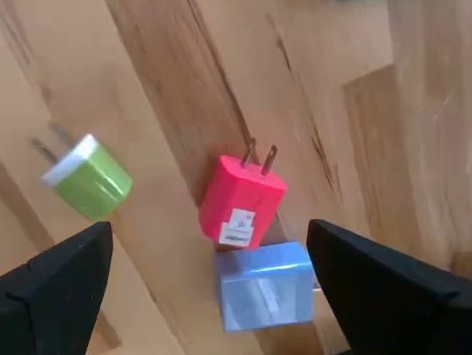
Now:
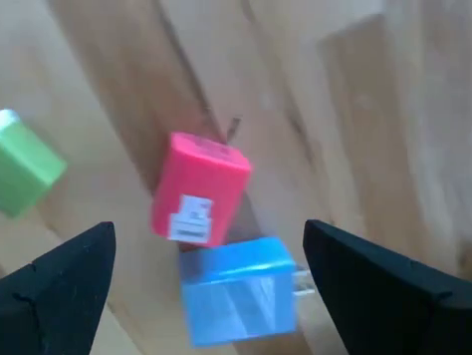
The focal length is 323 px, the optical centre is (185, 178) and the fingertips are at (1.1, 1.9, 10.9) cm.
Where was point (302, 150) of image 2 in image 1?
[323, 172]
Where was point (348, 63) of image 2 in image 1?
[364, 103]
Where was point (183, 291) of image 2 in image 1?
[220, 285]
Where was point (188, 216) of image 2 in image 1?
[237, 225]
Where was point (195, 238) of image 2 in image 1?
[240, 243]
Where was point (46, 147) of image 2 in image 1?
[120, 166]
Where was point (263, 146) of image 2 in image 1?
[292, 168]
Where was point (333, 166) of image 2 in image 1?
[348, 186]
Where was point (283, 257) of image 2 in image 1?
[303, 260]
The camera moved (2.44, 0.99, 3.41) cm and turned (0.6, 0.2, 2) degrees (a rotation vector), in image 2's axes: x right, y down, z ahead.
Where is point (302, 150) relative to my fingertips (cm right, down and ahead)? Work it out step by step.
Same point in image 1: (323, 172)
Lens distortion: small
With the camera's turn undone = (323, 172) rotated by (-0.6, -0.2, -2) degrees = (321, 171)
Parallax in y = 171 - 150 = 21 px
Pixels from centre = 171 - 178 = -7 px
Depth = (focal length × move down - pixels from centre × move ahead) / parallax = (323 × 0.99 - (-7) × 3.41) / 21 = (319.77 - (-23.87)) / 21 = 343.64 / 21 = 16.4 cm
Right of the camera = (x - centre x) × depth / focal length = (302 - 185) × 16.4 / 323 = 5.9 cm
Down from the camera = (y - centre y) × depth / focal length = (150 - 178) × 16.4 / 323 = -1.4 cm
From the fingertips = (right, down, depth) - fingertips = (5.9, -1.4, 16.4) - (1.1, 1.9, 10.9) = (4.8, -3.3, 5.5) cm
Between the fingers? no
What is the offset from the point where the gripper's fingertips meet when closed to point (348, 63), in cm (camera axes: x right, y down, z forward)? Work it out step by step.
Same point in image 1: (364, 103)
Lens distortion: small
With the camera's turn undone = (364, 103) rotated by (-0.6, -0.2, -2) degrees = (359, 101)
Parallax in y = 101 - 63 = 38 px
Pixels from centre = 101 - 178 = -77 px
Depth = (focal length × move down - pixels from centre × move ahead) / parallax = (323 × 0.99 - (-77) × 3.41) / 38 = (319.77 - (-262.57)) / 38 = 582.34 / 38 = 15.3 cm
Right of the camera = (x - centre x) × depth / focal length = (348 - 185) × 15.3 / 323 = 7.7 cm
Down from the camera = (y - centre y) × depth / focal length = (63 - 178) × 15.3 / 323 = -5.4 cm
From the fingertips = (right, down, depth) - fingertips = (7.7, -5.4, 15.3) - (1.1, 1.9, 10.9) = (6.6, -7.3, 4.4) cm
Between the fingers? no
